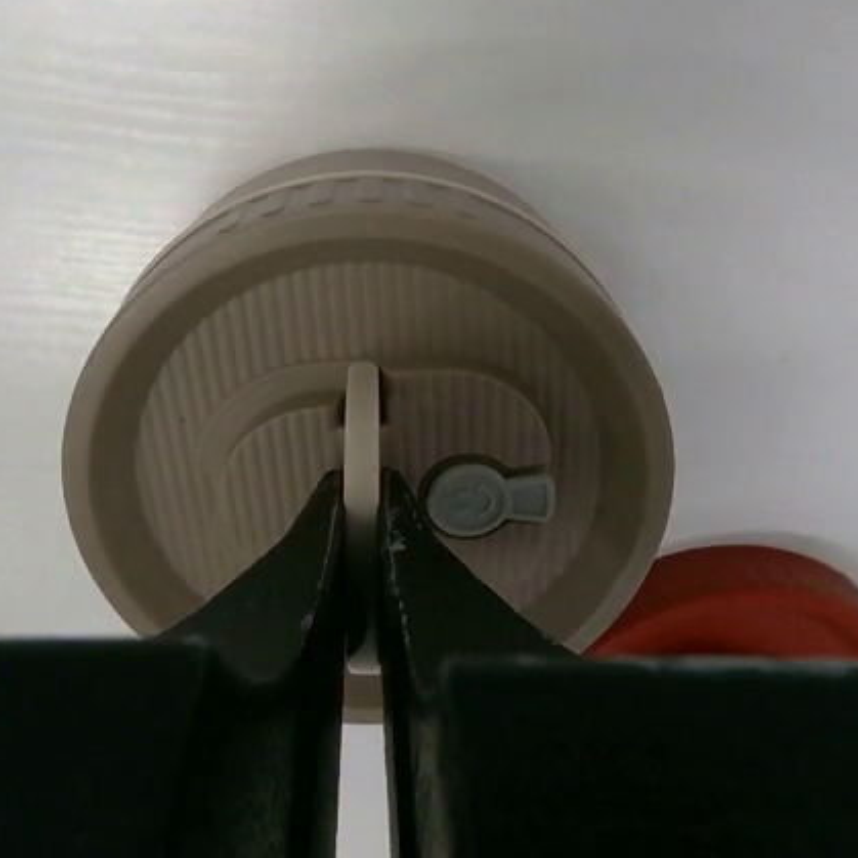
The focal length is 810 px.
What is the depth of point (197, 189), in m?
0.187
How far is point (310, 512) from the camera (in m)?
0.117
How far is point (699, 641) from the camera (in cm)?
23.1
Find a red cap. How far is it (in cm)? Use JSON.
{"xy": [740, 601], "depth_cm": 22.3}
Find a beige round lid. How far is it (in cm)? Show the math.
Pixel: (398, 263)
Opposite edges: (76, 386), (663, 406)
Size in pixels = √((663 - 76)² + (406 - 386)²) = 587 px
True size ≈ 10.4 cm
Depth = focal length × true size / size in pixels = 810 × 10.4 / 587 = 14.4 cm
